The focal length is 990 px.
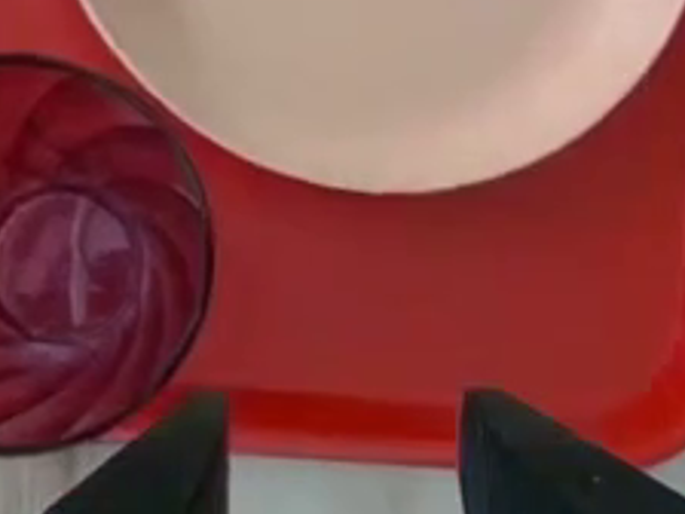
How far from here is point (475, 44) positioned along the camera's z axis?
0.40 meters

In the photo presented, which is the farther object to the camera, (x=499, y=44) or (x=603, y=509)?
(x=499, y=44)

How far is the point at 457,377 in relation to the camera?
0.40 metres

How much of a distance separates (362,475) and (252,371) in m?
0.06

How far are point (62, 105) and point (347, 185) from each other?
0.15 metres

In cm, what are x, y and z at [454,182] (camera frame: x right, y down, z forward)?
(4.0, -2.7, 36.8)

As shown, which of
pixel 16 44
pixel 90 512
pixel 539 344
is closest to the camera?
pixel 90 512

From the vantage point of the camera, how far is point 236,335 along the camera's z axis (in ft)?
1.27

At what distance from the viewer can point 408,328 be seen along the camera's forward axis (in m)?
0.40

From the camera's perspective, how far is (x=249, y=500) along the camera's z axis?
15.17 inches

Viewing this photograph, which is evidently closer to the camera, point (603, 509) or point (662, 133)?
point (603, 509)

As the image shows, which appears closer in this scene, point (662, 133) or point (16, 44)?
point (16, 44)

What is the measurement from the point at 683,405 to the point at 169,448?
0.36 metres

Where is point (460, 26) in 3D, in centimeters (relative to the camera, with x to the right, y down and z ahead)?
(4.6, -9.3, 40.3)

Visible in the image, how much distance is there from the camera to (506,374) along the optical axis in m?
0.41

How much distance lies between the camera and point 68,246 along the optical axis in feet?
0.78

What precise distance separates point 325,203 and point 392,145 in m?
0.04

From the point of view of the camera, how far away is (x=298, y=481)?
15.35 inches

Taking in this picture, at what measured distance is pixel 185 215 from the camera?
9.37 inches

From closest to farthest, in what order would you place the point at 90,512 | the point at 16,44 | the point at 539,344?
the point at 90,512 → the point at 16,44 → the point at 539,344

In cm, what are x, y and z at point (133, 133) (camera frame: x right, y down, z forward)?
(-5.0, -3.0, 23.4)

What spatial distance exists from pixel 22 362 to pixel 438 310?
0.20 metres

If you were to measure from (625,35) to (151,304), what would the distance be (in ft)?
0.77
